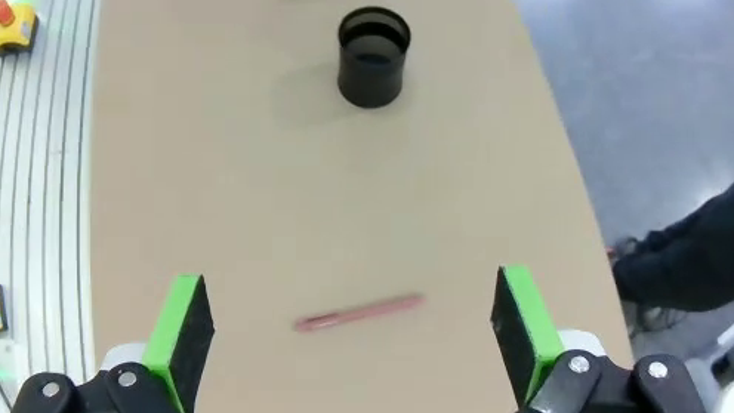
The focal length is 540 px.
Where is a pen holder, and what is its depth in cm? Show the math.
Location: (375, 36)
Edges: (374, 8), (374, 107)
Apparent span = 107 - 8 = 99 px
Real span ≈ 11.9 cm
Depth = focal length · real span / apparent span = 540 · 11.9 / 99 = 64.9 cm
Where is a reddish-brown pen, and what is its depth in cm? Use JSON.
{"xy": [404, 302], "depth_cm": 55.6}
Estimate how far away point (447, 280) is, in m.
0.569
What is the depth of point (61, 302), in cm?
67.4
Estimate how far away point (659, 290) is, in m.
1.140
